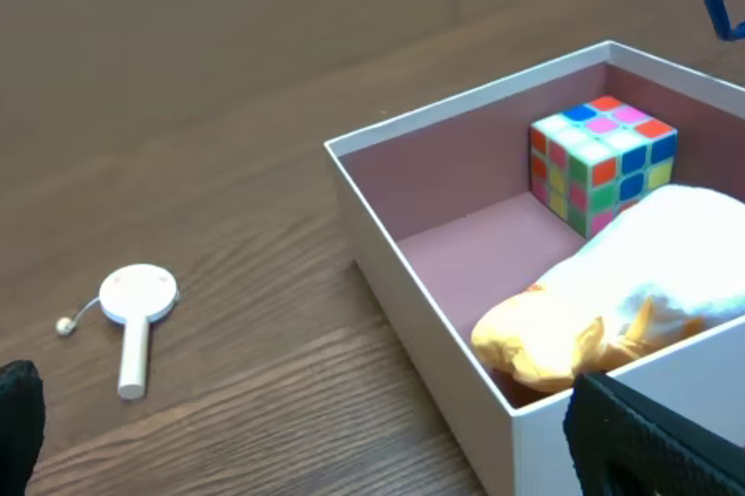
How much does the wrist need to advance for the fingertips to be even with the colour cube at column 603, row 146 in inches? A rough figure will do.
=> 8 in
Sideways, where's the colour cube at column 603, row 146 compared to the fingertips in inches? A rough figure will do.
=> right by 7 in
